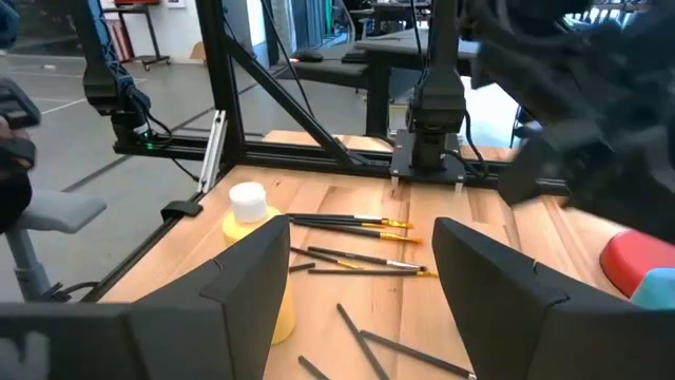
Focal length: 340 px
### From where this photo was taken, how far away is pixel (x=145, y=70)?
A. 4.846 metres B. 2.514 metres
A

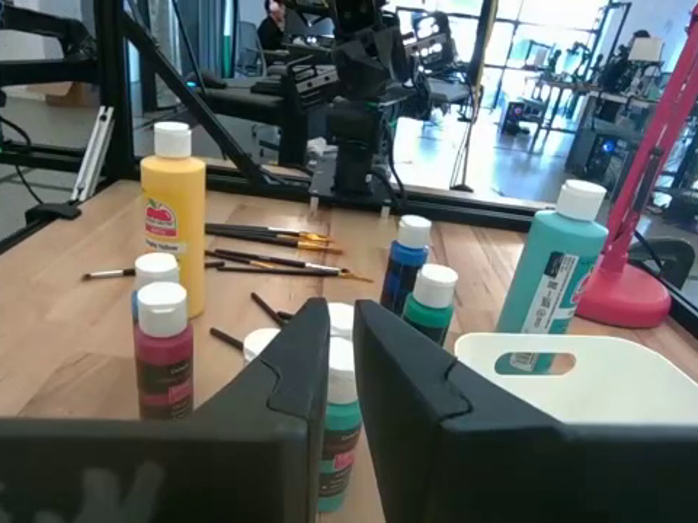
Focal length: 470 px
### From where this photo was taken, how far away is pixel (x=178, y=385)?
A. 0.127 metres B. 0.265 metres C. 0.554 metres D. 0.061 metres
B

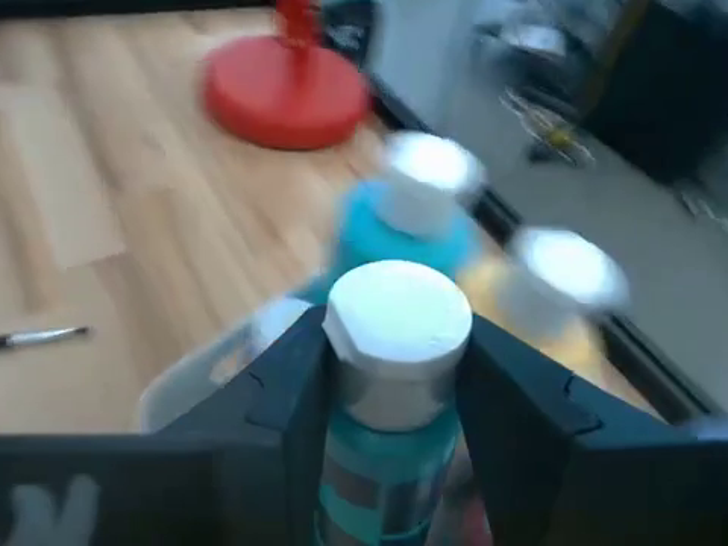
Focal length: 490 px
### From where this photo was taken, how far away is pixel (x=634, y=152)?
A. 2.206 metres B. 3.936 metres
A

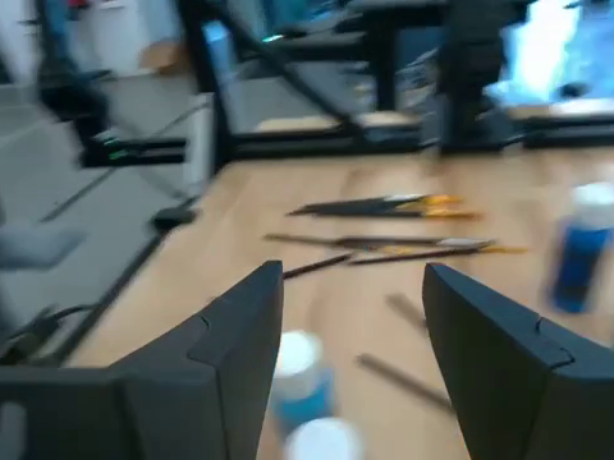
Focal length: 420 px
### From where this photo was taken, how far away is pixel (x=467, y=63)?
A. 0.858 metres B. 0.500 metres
B

